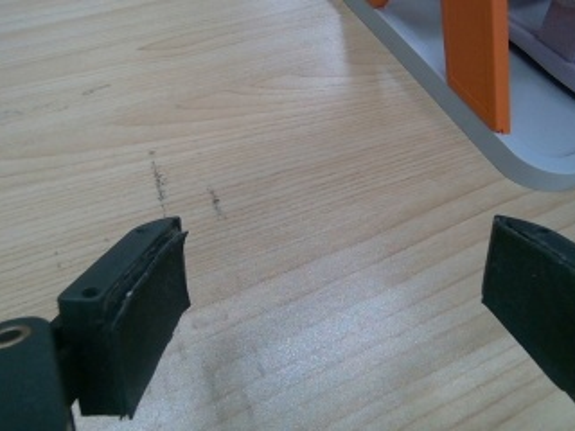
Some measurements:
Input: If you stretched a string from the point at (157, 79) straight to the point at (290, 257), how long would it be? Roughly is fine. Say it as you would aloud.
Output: one hundred twenty-five millimetres
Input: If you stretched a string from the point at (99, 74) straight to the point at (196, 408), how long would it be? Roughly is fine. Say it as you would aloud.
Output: one hundred seventy-seven millimetres
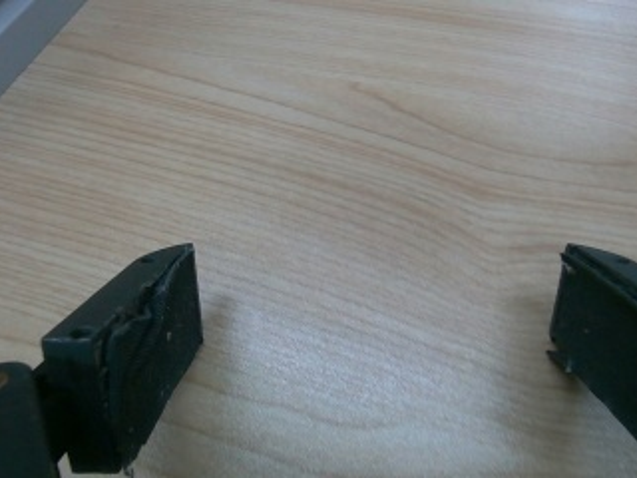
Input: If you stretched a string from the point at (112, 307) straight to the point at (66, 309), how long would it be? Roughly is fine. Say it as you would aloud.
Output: fifty-one millimetres
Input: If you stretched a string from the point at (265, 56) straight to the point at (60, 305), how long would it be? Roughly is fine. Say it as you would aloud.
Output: ninety-eight millimetres
